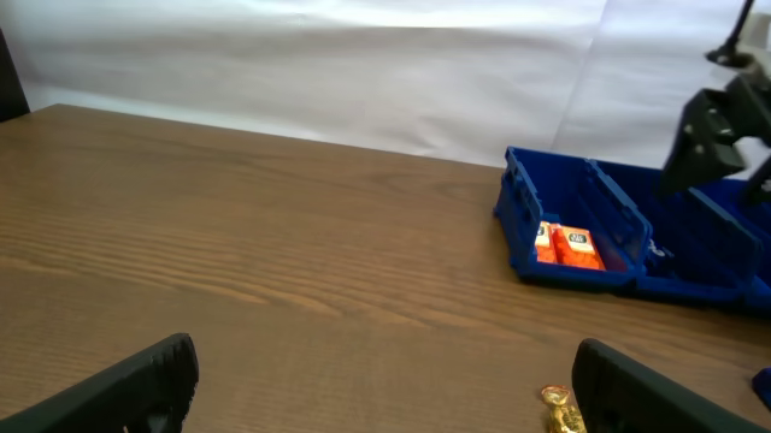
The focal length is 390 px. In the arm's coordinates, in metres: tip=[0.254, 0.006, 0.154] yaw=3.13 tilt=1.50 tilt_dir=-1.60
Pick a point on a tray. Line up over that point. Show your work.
Tray: pixel (602, 271)
Where the gripper would land: below the image
Offset right in the image: about 0.211 m
Offset up in the image: about 0.228 m
Image right, in the arm's axes = (cos(yaw), sin(yaw)) = (cos(3.13), sin(3.13)) = (-1.000, 0.012)
Image up, in the arm's axes = (-sin(yaw), cos(yaw)) = (-0.012, -1.000)
Move = offset right * image right + offset up * image up = 0.211 * (-1.000, 0.012) + 0.228 * (-0.012, -1.000) = (-0.214, -0.225) m
Target = tip + move = (0.254, 0.006) + (-0.214, -0.225) = (0.040, -0.219) m
Distance to move = sqrt((-0.214)^2 + (-0.225)^2) = 0.311 m
Already lined up (within 0.02 m)? 0.311 >= 0.02, so no
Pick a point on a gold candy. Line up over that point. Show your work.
Gold candy: pixel (560, 410)
Where the gripper would land: below the image
Offset right in the image: about 0.137 m
Offset up in the image: about 0.098 m
Image right, in the arm's axes = (cos(yaw), sin(yaw)) = (cos(3.13), sin(3.13)) = (-1.000, 0.012)
Image up, in the arm's axes = (-sin(yaw), cos(yaw)) = (-0.012, -1.000)
Move = offset right * image right + offset up * image up = 0.137 * (-1.000, 0.012) + 0.098 * (-0.012, -1.000) = (-0.138, -0.096) m
Target = tip + move = (0.254, 0.006) + (-0.138, -0.096) = (0.116, -0.090) m
Distance to move = sqrt((-0.138)^2 + (-0.096)^2) = 0.168 m
Already lined up (within 0.02 m)? 0.168 >= 0.02, so no
